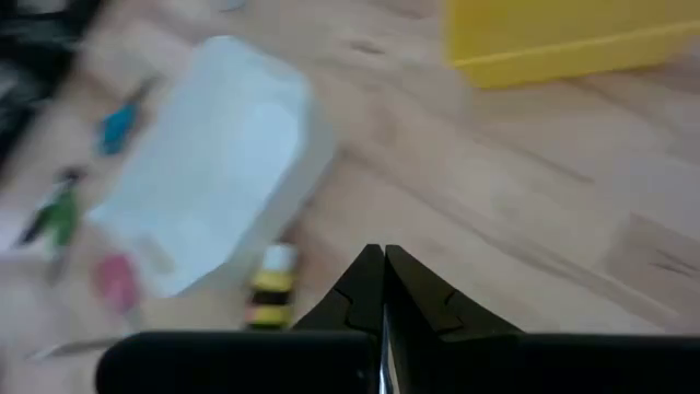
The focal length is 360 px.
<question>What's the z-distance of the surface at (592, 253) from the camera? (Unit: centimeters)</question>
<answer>around 23.5 centimeters</answer>
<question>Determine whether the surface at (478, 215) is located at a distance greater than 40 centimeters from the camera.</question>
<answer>nope</answer>
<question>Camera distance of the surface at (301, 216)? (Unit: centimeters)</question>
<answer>around 33.0 centimeters</answer>
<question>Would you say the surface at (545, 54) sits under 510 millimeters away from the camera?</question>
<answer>yep</answer>
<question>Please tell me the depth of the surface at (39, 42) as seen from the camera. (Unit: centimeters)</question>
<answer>around 52.5 centimeters</answer>
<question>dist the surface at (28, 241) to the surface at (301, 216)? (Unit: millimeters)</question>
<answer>around 439 millimeters</answer>
